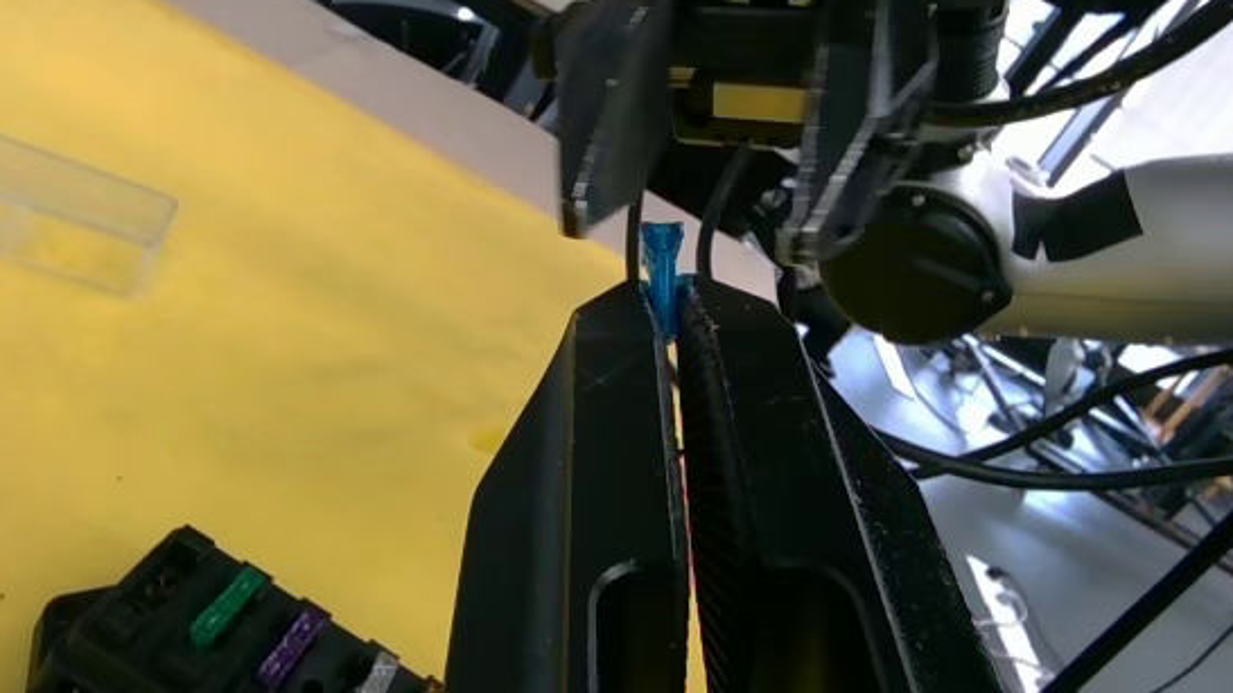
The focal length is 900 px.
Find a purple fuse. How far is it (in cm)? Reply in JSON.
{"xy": [308, 628], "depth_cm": 18.3}
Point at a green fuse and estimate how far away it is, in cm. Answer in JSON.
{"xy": [217, 617], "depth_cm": 17.5}
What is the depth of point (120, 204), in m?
0.326
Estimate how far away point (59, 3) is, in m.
0.455
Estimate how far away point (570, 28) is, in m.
0.151
